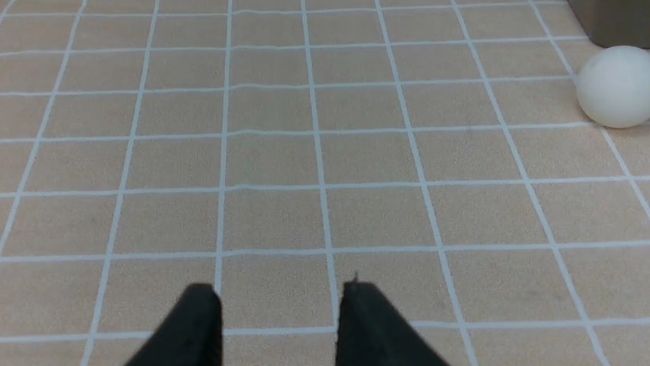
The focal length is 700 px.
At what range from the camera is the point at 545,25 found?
0.437 metres

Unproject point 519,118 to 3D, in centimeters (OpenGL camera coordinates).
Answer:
(10.0, 3.4, -37.2)

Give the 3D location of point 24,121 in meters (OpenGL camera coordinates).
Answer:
(-0.158, 0.032, -0.356)

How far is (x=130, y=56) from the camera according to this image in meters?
0.400

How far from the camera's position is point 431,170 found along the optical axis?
0.342 meters

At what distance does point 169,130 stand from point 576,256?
20.1cm

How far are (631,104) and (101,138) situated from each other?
0.261 meters

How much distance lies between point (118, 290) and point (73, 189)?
0.216 ft

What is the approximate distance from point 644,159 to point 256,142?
0.618 ft

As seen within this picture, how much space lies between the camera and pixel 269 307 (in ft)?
0.925

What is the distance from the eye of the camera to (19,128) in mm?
352

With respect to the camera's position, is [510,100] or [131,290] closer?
[131,290]

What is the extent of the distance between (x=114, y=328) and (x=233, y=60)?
185mm

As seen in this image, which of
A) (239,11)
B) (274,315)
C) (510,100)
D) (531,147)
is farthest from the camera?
(239,11)

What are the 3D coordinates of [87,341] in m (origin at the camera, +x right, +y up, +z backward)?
(-0.092, -0.061, -0.266)

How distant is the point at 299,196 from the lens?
32.7 centimetres

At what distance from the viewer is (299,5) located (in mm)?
447

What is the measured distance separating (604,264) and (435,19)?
195mm

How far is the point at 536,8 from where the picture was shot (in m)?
0.452

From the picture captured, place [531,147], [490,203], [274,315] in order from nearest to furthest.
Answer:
[274,315]
[490,203]
[531,147]

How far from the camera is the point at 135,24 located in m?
0.425

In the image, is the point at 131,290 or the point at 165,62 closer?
the point at 131,290
